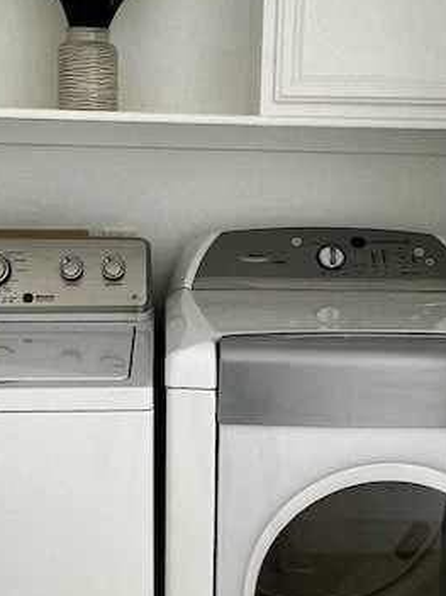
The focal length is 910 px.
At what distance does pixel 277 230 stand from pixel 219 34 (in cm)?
45

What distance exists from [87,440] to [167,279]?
2.63 feet

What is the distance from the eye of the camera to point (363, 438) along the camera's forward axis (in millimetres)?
1423

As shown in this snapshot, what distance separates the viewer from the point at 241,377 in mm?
1397

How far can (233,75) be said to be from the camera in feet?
6.84

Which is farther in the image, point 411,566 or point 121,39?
point 121,39

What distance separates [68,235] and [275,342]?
2.49ft

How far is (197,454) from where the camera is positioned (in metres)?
1.41

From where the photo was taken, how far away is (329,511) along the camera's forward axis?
146 centimetres

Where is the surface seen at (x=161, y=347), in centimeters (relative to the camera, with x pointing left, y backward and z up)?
(13, -185, -10)

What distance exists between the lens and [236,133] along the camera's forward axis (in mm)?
2077

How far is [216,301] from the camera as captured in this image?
182cm

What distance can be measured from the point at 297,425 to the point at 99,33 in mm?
930

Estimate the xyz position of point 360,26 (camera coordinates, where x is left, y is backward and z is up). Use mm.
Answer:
(-255, -1744, 504)

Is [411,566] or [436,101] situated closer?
[411,566]

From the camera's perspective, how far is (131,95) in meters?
2.08

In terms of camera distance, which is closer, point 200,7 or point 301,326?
point 301,326

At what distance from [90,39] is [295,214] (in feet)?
2.06

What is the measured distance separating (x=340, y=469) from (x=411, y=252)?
0.73 meters

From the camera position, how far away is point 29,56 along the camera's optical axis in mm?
2043

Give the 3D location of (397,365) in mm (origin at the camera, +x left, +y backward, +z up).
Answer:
(-269, -1411, -106)
